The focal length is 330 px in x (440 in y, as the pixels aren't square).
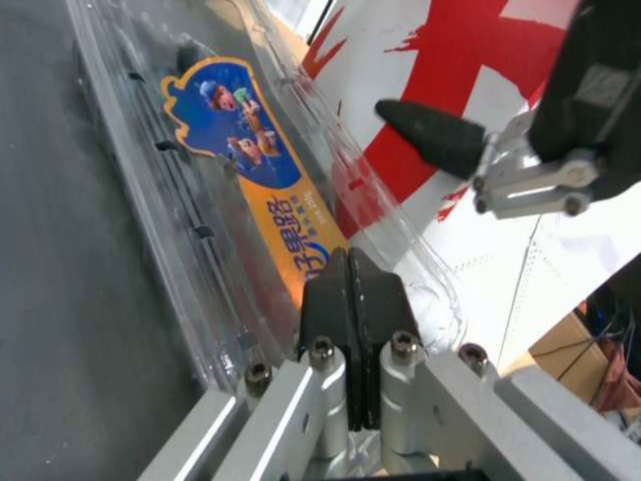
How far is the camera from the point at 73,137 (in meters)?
0.146

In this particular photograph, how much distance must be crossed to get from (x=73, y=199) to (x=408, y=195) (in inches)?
7.19

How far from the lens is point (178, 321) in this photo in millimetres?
133

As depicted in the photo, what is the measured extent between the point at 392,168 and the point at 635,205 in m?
0.164

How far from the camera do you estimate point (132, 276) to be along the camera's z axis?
0.424 ft

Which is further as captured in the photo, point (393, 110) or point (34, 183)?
point (393, 110)

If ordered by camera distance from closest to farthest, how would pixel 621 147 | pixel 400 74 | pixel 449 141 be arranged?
pixel 621 147, pixel 449 141, pixel 400 74

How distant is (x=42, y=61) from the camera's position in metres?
0.155

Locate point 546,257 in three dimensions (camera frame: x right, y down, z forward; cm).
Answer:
(16.0, 0.8, 22.8)

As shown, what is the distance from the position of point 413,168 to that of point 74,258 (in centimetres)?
18.6

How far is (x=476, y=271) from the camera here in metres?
0.224

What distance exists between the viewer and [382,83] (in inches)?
9.36

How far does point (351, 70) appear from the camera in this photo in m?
0.266

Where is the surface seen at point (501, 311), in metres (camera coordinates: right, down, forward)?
(0.143, 0.041, 0.254)

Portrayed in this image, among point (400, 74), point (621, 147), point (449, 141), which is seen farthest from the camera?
point (400, 74)

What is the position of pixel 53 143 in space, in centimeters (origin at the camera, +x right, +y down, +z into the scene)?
(-11.4, -3.2, 13.7)

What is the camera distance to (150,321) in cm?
12.5

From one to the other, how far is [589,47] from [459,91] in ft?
0.286

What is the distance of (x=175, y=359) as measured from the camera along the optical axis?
0.413ft

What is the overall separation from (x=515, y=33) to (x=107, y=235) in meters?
0.212

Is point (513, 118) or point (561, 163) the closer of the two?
point (561, 163)

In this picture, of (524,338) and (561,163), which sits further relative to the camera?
(524,338)
